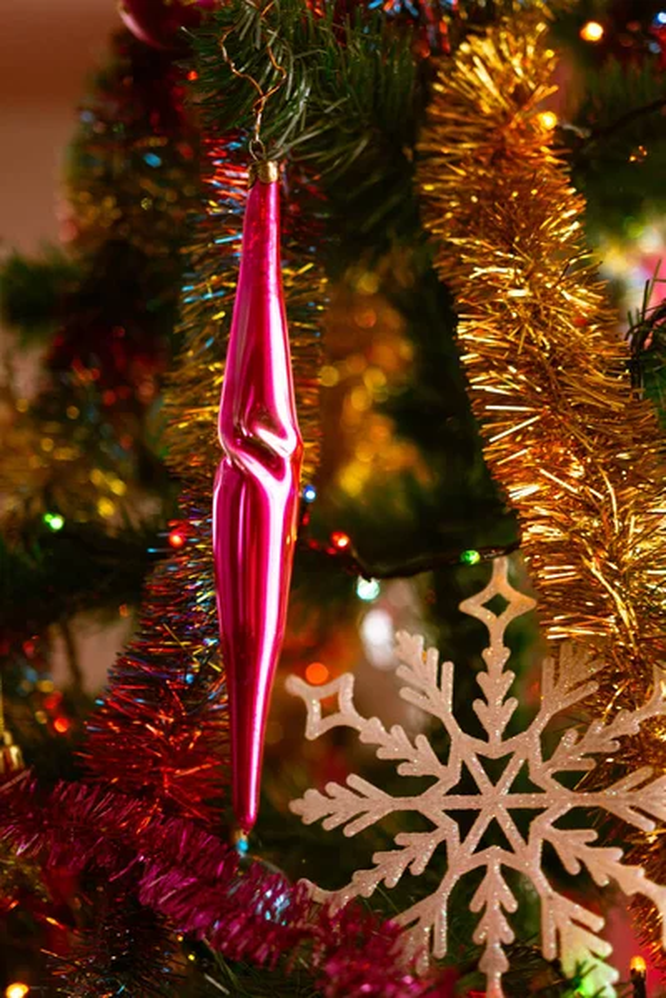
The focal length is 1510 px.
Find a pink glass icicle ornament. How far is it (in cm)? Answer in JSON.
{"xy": [253, 488], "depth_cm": 31.5}
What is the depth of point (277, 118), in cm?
32.8
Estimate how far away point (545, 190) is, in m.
0.365
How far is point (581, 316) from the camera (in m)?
0.347
